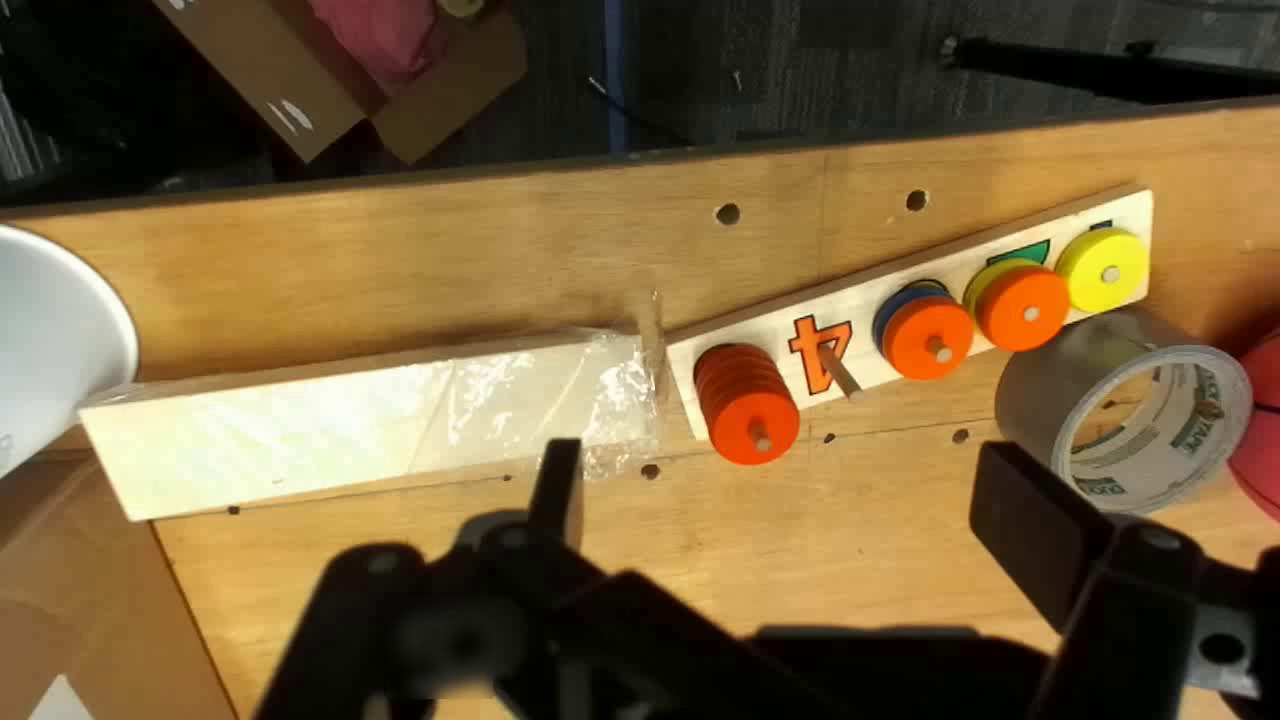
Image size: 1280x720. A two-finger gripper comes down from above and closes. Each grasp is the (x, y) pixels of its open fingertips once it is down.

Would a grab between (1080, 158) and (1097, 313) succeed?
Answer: No

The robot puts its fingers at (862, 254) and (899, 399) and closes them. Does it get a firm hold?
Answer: Yes

